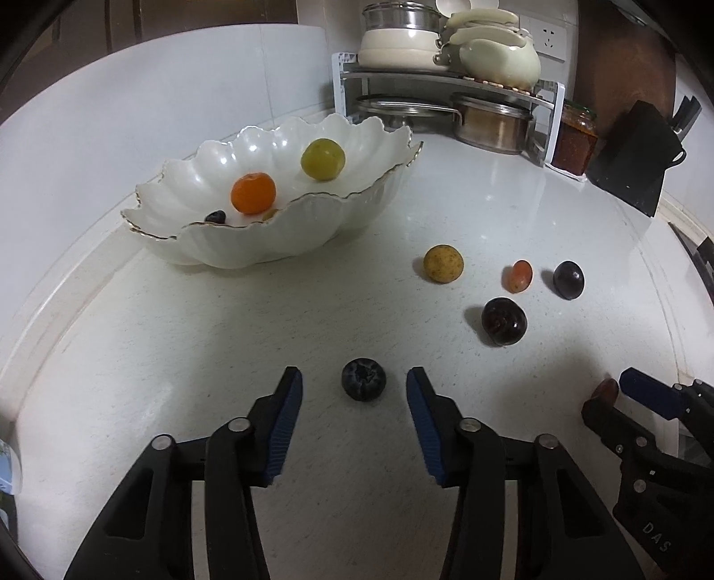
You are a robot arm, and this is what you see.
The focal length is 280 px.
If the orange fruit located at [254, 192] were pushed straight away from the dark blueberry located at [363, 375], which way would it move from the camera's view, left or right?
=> Left.
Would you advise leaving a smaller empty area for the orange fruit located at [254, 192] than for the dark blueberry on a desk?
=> No.
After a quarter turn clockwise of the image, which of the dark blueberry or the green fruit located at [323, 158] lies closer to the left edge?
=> The dark blueberry.
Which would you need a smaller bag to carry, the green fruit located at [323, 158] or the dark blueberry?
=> The dark blueberry.
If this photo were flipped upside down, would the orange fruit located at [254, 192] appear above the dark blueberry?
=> No.
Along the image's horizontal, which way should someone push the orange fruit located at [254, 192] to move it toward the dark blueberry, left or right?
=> Right.
